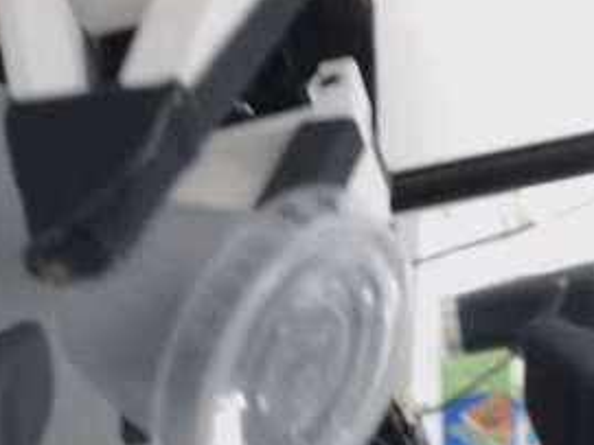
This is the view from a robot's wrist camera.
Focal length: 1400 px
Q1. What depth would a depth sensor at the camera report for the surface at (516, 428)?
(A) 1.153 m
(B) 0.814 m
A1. B

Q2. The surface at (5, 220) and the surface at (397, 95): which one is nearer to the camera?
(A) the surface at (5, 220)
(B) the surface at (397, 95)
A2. A

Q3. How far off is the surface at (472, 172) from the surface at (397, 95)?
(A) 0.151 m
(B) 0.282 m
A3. A

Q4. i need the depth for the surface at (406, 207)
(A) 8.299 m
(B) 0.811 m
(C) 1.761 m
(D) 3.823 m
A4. B

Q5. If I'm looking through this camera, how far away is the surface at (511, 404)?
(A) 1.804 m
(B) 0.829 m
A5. B

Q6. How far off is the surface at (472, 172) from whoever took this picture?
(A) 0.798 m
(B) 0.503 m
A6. A

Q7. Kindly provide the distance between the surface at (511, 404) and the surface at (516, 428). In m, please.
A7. 0.019 m

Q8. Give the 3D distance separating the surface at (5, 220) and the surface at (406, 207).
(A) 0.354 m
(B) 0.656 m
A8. A

